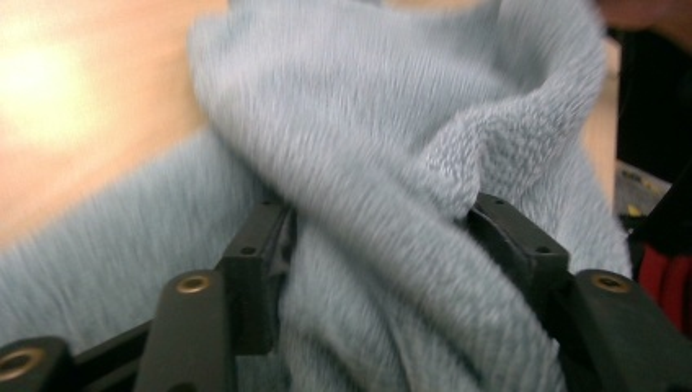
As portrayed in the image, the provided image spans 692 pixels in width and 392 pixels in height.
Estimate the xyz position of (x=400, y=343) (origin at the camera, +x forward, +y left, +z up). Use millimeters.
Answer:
(81, -12, -34)

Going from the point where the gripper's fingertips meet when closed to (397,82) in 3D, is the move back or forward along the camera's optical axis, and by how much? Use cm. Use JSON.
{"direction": "forward", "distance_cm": 5.6}

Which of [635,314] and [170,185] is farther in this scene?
[170,185]

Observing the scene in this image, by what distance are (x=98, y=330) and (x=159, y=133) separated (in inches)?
4.36

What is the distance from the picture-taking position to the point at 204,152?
14.8 cm

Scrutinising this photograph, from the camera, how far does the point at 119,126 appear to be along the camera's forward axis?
17.7cm

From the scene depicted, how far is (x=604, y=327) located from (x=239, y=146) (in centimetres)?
11.3

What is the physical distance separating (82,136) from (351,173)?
0.492ft

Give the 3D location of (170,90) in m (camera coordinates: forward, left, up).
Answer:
(0.202, 0.101, 0.061)

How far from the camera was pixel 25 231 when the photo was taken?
0.449 feet

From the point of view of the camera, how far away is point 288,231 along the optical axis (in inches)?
3.70

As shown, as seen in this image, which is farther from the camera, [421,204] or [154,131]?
[154,131]

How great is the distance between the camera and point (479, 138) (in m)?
0.12

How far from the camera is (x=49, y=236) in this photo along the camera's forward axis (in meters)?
0.11

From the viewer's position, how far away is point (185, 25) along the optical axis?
0.24 meters

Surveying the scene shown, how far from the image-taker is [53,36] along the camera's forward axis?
0.20m

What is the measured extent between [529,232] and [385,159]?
0.137 ft

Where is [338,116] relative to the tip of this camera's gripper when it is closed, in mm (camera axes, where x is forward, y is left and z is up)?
(27, 13, 39)

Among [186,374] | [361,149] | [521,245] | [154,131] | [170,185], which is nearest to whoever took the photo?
[186,374]

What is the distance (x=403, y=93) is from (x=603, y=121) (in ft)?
0.81

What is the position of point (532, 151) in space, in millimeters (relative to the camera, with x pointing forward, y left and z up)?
(126, -66, 16)

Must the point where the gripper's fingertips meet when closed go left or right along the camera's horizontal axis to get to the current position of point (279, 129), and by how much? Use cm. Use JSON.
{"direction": "left", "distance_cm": 3.1}

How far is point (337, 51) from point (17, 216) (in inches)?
6.03

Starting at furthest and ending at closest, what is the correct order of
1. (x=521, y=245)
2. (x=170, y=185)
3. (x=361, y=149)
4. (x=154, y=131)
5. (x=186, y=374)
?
(x=154, y=131) > (x=170, y=185) > (x=361, y=149) > (x=521, y=245) > (x=186, y=374)

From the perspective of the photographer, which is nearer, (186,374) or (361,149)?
(186,374)

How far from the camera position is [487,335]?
72 millimetres

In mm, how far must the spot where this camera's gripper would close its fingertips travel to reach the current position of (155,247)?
76
